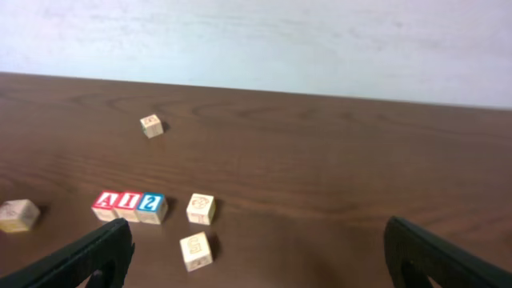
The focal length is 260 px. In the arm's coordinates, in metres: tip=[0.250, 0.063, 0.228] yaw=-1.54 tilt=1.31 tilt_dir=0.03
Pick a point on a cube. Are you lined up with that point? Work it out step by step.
Cube: pixel (18, 210)
Where the gripper would land if lowered straight down: below the picture
Gap right in the picture: about -0.316 m
Gap up in the picture: about 0.155 m
Picture right, in the arm's axes = (cos(yaw), sin(yaw)) = (cos(-1.54), sin(-1.54)) = (0.031, -1.000)
Picture up, in the arm's axes = (-sin(yaw), cos(yaw)) = (1.000, 0.031)
Move = gap right * picture right + gap up * picture up = -0.316 * (0.031, -1.000) + 0.155 * (1.000, 0.031) = (0.145, 0.321) m
New position = tip + move = (0.250, 0.063) + (0.145, 0.321) = (0.395, 0.384) m
Length of the move = sqrt(0.145^2 + 0.321^2) = 0.352 m
Lined up (within 0.02 m)? 0.352 >= 0.02, so no
